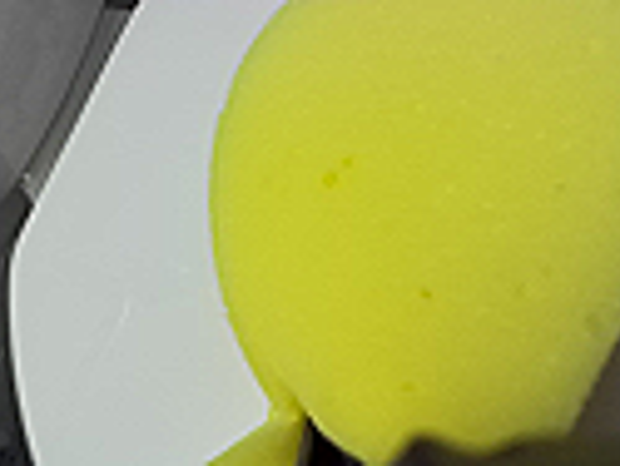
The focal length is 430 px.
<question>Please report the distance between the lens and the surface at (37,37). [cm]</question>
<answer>37.1 cm, roughly.</answer>
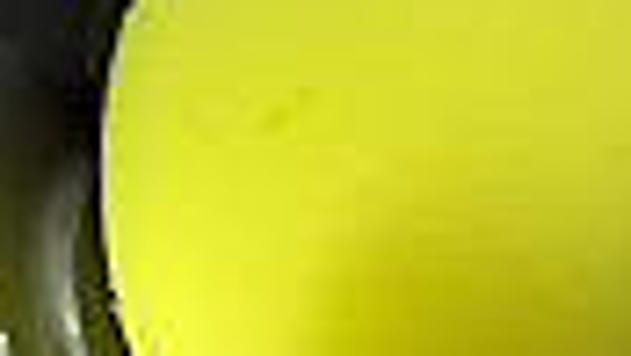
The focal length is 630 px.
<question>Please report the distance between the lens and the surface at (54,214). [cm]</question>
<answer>14.1 cm, roughly.</answer>
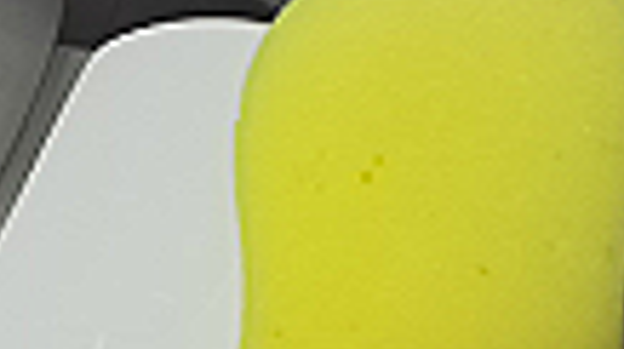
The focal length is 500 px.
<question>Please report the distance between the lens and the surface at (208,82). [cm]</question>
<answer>28.1 cm, roughly.</answer>
